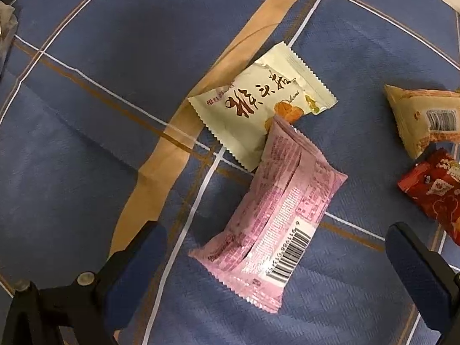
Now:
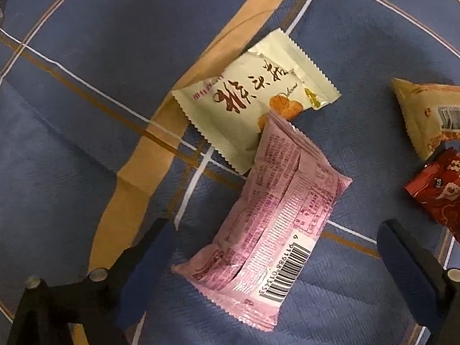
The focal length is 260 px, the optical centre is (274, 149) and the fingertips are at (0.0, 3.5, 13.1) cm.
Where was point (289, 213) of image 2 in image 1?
[292, 202]
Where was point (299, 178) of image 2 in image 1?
[300, 172]
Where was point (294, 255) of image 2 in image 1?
[296, 240]
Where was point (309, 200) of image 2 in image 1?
[309, 191]
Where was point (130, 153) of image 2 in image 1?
[150, 152]
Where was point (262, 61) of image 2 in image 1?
[268, 71]
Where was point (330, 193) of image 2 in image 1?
[328, 186]
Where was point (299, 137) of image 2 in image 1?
[300, 138]
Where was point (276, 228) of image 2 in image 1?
[280, 214]
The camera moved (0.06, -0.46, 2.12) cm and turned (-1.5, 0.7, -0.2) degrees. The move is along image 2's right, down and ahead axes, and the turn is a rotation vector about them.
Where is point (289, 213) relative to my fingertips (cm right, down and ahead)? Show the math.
In image 1: (292, 202)
Lens distortion: small
Without the rotation = (292, 202) rotated by (1.5, -0.7, 0.2) degrees = (289, 195)
Shift in y = 195 - 213 = -18 px
Pixels from centre = 195 - 149 = 46 px
Depth = (focal length × move down - pixels from centre × move ahead) / shift = (260 × (-0.46) - 46 × 2.12) / (-18) = (-119.6 - 97.52) / (-18) = -217.12 / (-18) = 12.1 cm
Right of the camera = (x - centre x) × depth / focal length = (289 - 274) × 12.1 / 260 = 0.7 cm
Down from the camera = (y - centre y) × depth / focal length = (213 - 149) × 12.1 / 260 = 3.0 cm
Offset = (right, down, depth) - fingertips = (0.7, 3.0, 12.1) - (0.0, 3.5, 13.1) = (0.7, -0.5, -1.0) cm
Between the fingers? yes
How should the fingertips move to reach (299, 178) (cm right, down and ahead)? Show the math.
In image 1: (300, 172)
Lens distortion: small
Without the rotation = (300, 172) rotated by (1.5, -0.7, 0.2) degrees = (297, 165)
Shift in y = 165 - 178 = -13 px
Pixels from centre = 165 - 149 = 16 px
Depth = (focal length × move down - pixels from centre × move ahead) / shift = (260 × (-0.46) - 16 × 2.12) / (-13) = (-119.6 - 33.92) / (-13) = -153.52 / (-13) = 11.8 cm
Right of the camera = (x - centre x) × depth / focal length = (299 - 274) × 11.8 / 260 = 1.1 cm
Down from the camera = (y - centre y) × depth / focal length = (178 - 149) × 11.8 / 260 = 1.3 cm
Offset = (right, down, depth) - fingertips = (1.1, 1.3, 11.8) - (0.0, 3.5, 13.1) = (1.1, -2.2, -1.3) cm
Between the fingers? no
